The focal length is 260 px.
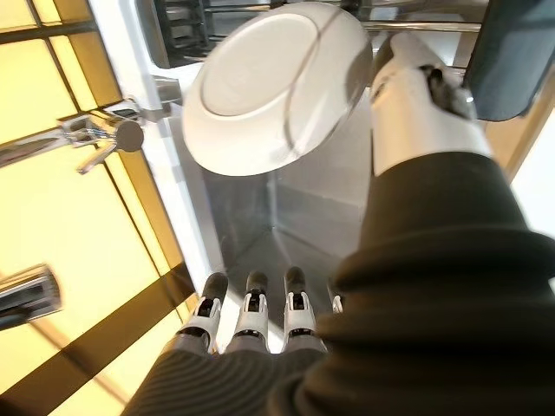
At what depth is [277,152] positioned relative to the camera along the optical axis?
200 millimetres

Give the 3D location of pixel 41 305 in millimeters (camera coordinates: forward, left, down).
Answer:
(190, 164, 68)

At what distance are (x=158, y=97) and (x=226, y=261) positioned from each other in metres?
0.34

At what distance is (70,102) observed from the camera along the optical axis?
15.03 inches

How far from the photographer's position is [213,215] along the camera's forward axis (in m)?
0.49

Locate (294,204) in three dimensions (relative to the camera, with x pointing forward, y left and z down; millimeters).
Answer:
(610, -56, -16)

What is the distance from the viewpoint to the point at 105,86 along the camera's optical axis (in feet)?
1.29

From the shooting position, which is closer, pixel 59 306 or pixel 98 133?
pixel 59 306

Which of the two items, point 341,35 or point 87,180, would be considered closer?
point 341,35

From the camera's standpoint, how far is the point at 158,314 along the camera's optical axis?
0.63 meters

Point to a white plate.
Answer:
(277, 86)

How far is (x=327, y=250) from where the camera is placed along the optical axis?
623 mm

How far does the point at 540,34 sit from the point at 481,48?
23 millimetres

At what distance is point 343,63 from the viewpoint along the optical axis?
0.635ft

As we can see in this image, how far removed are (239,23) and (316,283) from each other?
1.530 feet

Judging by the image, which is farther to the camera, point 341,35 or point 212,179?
point 212,179

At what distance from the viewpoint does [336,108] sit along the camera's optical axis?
0.19 meters

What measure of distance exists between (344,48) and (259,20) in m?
0.11
